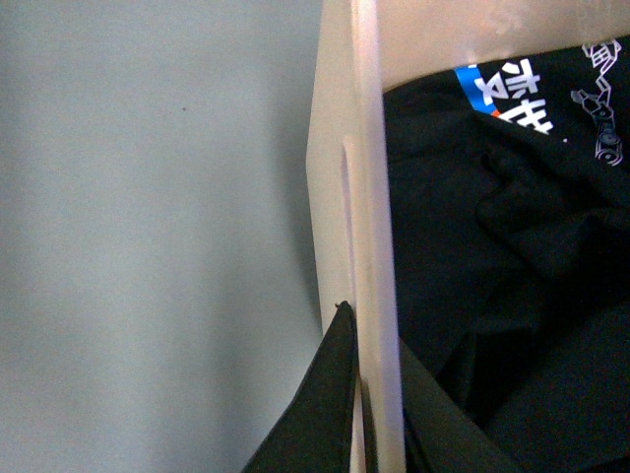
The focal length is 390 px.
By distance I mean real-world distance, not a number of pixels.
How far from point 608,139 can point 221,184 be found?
282 mm

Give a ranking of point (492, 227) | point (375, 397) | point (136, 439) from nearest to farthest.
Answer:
point (375, 397) → point (492, 227) → point (136, 439)

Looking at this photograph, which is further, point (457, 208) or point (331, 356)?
point (457, 208)

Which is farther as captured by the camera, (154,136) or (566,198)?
(154,136)

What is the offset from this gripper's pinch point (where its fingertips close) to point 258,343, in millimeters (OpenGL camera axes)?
(-55, -63, -215)

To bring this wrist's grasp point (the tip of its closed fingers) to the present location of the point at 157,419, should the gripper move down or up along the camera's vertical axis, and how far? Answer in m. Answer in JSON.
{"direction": "down", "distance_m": 0.118}

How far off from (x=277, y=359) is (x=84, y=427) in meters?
0.156

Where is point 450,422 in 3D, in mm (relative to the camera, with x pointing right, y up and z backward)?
(22, -29, -64)

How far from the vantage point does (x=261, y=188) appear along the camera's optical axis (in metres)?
0.344

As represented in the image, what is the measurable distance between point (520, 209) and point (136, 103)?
327 mm

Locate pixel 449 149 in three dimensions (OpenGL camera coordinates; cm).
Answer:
(8.4, 5.8, -24.5)

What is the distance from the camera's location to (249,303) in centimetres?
32.5

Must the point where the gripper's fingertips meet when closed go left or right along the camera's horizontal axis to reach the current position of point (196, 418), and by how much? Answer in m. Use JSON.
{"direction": "left", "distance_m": 0.101}

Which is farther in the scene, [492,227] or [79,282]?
[79,282]

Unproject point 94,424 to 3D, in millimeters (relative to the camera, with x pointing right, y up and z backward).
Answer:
(-169, -140, -299)

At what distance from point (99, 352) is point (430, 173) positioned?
0.284 metres

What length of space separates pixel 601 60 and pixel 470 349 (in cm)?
19.2

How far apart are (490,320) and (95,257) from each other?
0.306 m

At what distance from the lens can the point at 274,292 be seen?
327 millimetres

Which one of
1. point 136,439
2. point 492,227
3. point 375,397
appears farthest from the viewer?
point 136,439

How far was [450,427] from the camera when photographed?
6.3 centimetres

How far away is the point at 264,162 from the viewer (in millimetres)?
348

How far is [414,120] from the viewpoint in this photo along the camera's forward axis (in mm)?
239

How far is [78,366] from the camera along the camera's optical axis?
30.9cm

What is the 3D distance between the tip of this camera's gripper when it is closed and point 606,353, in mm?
174

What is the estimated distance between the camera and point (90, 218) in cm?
33.6

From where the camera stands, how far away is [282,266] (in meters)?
0.331
